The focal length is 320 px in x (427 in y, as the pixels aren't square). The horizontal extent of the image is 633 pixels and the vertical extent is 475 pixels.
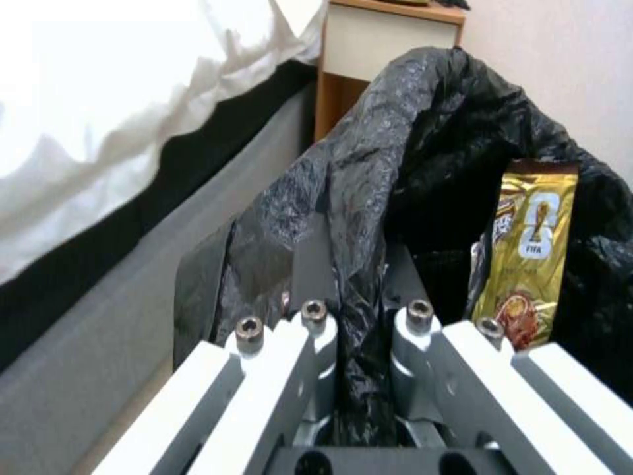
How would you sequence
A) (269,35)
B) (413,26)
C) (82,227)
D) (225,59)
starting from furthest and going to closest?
1. (413,26)
2. (269,35)
3. (225,59)
4. (82,227)

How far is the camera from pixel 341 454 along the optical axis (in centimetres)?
6.0

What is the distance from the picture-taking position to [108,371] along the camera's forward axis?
488 millimetres

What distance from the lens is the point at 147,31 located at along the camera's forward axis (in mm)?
368

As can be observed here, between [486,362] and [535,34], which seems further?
[535,34]

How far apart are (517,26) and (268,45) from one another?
2.942ft

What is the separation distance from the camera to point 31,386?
0.39 meters

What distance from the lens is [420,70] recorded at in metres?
0.14

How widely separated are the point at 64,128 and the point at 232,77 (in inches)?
12.70

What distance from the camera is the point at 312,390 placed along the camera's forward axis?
89 millimetres

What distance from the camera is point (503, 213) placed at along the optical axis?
7.27 inches

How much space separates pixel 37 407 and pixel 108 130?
11.29 inches

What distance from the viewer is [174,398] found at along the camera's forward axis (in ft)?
0.23

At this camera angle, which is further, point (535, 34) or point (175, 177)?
point (535, 34)

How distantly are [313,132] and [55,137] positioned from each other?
991 mm

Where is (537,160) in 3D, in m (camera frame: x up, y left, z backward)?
(0.031, -0.126, -0.181)

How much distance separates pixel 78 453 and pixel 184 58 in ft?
1.49

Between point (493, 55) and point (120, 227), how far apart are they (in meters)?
1.21

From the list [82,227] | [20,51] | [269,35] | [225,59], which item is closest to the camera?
[20,51]

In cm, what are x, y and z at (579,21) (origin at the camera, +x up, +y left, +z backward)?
(50.2, -83.3, -100.6)

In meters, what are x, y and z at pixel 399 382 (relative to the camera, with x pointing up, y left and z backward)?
(-0.033, -0.025, -0.094)

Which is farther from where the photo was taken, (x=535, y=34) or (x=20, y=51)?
(x=535, y=34)

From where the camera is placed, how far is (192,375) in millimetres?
76
